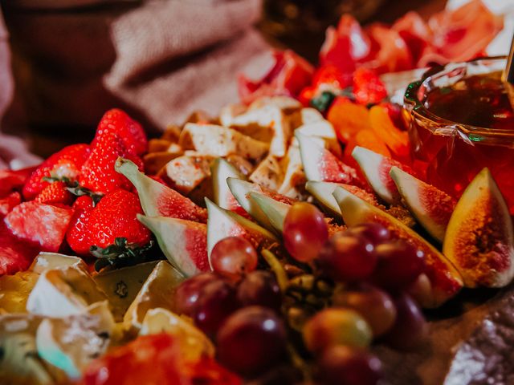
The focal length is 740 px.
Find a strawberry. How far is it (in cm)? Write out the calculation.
Pixel: (106, 222)
Endpoints: (67, 232), (142, 212)
Size in pixels = √((142 - 67)² + (232 - 212)²) = 78 px
Actual size ≈ 3.1 cm
Distance from the camera = focal length × actual size / size in pixels = 740 × 3.1 / 78 = 29.4 cm
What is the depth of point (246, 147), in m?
0.360
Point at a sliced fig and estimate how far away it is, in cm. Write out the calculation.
Pixel: (432, 257)
Endpoints: (337, 188), (456, 292)
Size in pixels = √((456 - 337)² + (292 - 188)²) = 158 px
Actual size ≈ 6.0 cm
Distance from the camera = focal length × actual size / size in pixels = 740 × 6.0 / 158 = 28.1 cm
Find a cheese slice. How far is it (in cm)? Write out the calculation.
Pixel: (220, 141)
Endpoints: (181, 134), (267, 149)
Size in pixels = √((267 - 181)² + (149 - 134)²) = 87 px
Actual size ≈ 4.2 cm
Distance from the camera = focal length × actual size / size in pixels = 740 × 4.2 / 87 = 35.7 cm
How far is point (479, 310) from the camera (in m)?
0.271
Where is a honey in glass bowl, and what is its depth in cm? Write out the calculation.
Pixel: (463, 125)
Endpoints: (452, 64), (511, 213)
Size in pixels = √((511 - 452)² + (213 - 64)²) = 160 px
Actual size ≈ 6.9 cm
Distance from the camera = focal length × actual size / size in pixels = 740 × 6.9 / 160 = 31.9 cm
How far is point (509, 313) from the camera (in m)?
0.271
